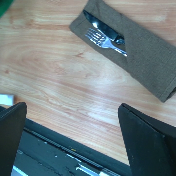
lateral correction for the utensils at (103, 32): right
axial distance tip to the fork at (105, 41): 8.0 in
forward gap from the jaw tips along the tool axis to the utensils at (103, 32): 8.6 in
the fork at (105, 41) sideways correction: right by 2.8 in
